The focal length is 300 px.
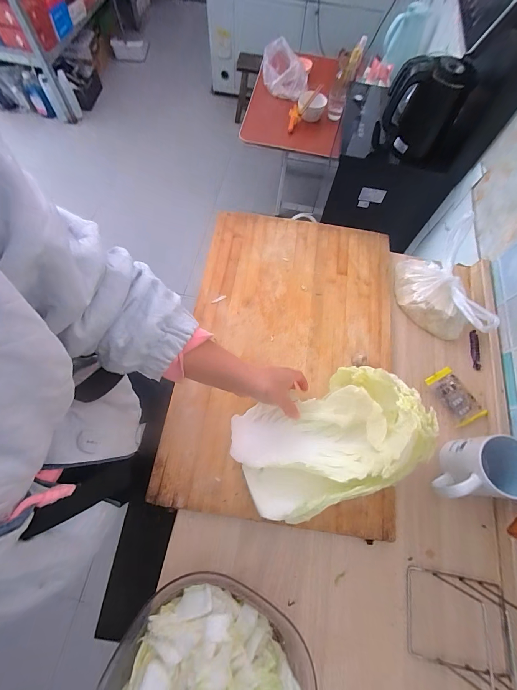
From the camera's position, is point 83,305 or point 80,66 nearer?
point 83,305

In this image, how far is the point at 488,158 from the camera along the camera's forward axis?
0.684 m

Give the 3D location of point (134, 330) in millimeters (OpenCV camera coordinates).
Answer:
(-123, -14, 294)

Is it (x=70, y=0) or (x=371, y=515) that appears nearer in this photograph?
(x=371, y=515)

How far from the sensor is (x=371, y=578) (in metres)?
0.418

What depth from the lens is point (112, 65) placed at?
1896 millimetres

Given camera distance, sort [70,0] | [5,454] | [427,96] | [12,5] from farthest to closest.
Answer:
[70,0], [12,5], [427,96], [5,454]

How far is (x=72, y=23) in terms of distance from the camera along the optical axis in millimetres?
1580

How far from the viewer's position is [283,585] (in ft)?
1.352

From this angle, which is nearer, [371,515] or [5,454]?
[5,454]

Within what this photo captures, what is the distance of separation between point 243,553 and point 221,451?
14.3 cm

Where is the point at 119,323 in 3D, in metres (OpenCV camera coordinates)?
(-0.134, -0.021, 0.287)

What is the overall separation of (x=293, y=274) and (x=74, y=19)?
2239mm

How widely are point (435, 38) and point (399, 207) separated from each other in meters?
1.083

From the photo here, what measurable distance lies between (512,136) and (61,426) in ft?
3.136

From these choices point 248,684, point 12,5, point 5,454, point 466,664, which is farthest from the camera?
point 12,5

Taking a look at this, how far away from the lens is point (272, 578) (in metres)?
0.416

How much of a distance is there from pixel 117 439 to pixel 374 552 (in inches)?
15.58

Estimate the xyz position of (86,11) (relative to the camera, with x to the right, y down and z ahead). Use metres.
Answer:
(-0.933, -1.807, 1.613)

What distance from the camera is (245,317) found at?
21.43 inches

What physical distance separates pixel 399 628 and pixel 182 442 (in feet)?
1.278

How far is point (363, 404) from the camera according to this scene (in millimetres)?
428

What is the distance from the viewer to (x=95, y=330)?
0.268 metres
